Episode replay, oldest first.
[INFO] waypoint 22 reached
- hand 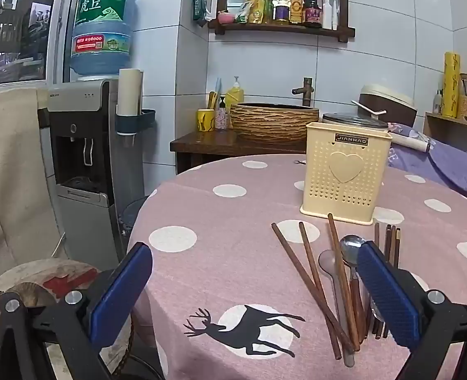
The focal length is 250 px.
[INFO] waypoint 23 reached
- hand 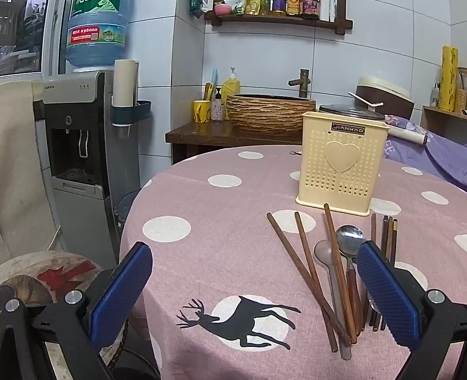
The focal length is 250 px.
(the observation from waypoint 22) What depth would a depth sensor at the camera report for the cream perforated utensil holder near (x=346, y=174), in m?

approximately 0.383 metres

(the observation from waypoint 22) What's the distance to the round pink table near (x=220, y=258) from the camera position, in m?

approximately 0.323 metres

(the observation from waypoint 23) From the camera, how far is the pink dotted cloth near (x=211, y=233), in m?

approximately 0.352 metres

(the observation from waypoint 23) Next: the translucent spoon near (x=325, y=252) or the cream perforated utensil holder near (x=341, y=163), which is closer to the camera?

the translucent spoon

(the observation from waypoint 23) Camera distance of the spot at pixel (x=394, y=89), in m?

approximately 0.949 metres

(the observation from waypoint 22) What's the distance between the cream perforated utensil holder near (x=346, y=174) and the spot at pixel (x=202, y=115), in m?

approximately 0.942 metres

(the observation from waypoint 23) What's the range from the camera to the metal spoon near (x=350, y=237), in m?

approximately 0.300 metres

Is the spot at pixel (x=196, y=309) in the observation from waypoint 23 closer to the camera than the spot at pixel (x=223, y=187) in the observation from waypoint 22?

yes

